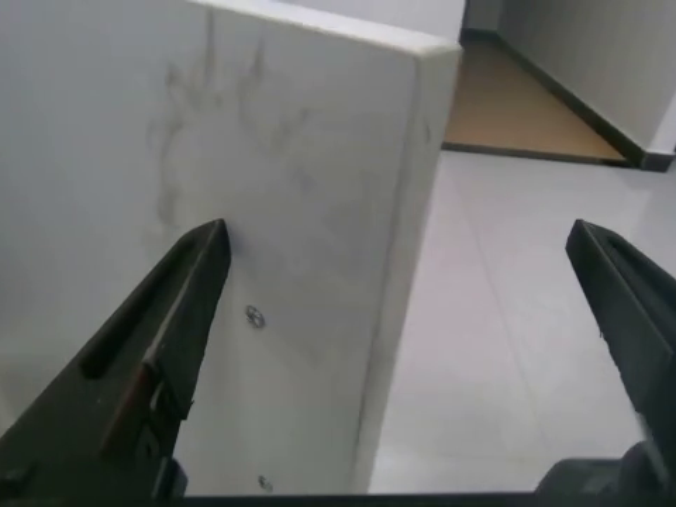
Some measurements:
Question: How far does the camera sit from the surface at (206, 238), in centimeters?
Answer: 11.7

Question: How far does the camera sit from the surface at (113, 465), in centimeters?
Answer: 6.6

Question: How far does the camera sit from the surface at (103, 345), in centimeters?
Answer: 8.2

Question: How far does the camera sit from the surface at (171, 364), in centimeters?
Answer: 8.7

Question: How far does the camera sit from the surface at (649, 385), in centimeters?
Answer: 8.2

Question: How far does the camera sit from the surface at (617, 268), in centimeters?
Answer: 9.6

